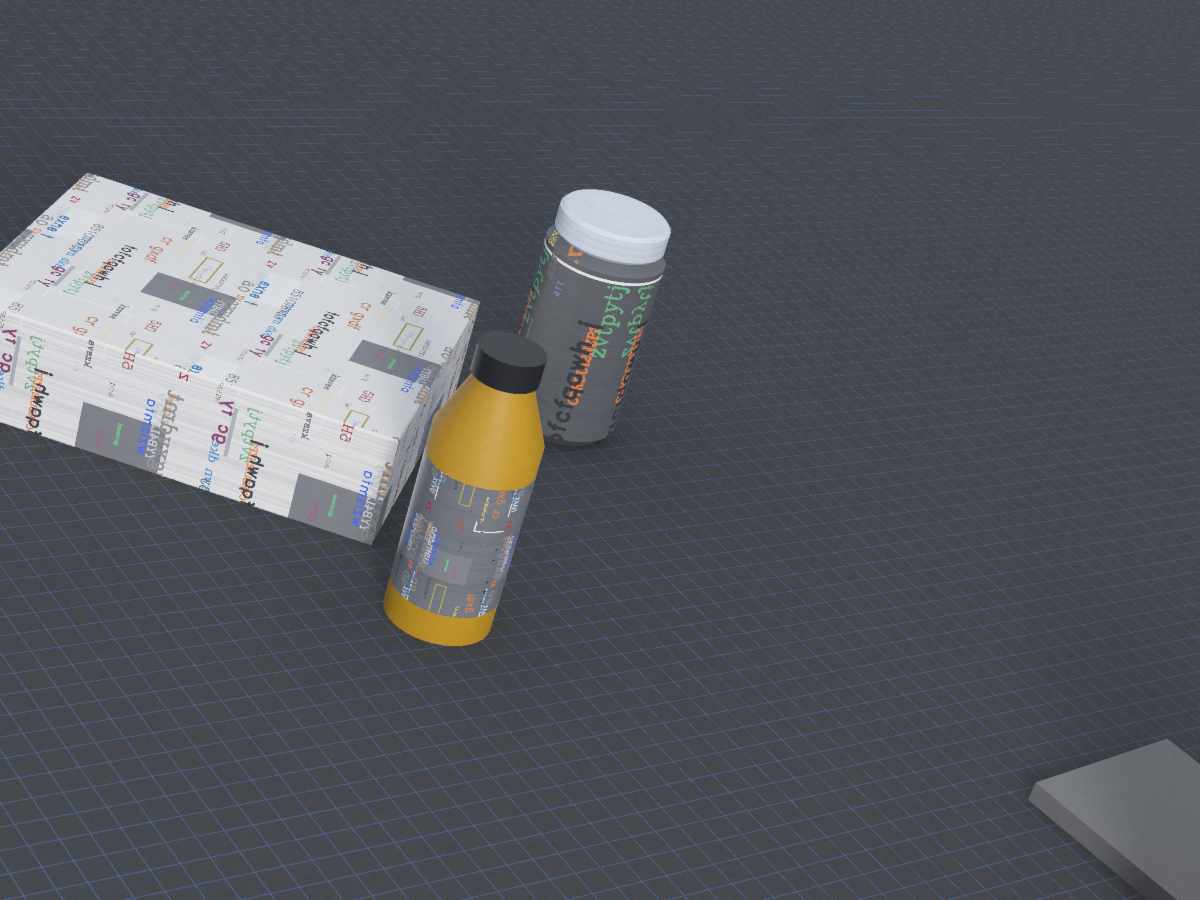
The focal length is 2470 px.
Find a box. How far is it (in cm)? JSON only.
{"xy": [224, 355], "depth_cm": 112.6}
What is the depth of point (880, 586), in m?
1.223
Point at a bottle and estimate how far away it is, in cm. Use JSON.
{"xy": [470, 497], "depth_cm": 103.7}
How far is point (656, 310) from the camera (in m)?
1.438
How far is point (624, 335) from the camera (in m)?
1.232
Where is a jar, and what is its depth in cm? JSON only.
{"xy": [592, 309], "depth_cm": 121.9}
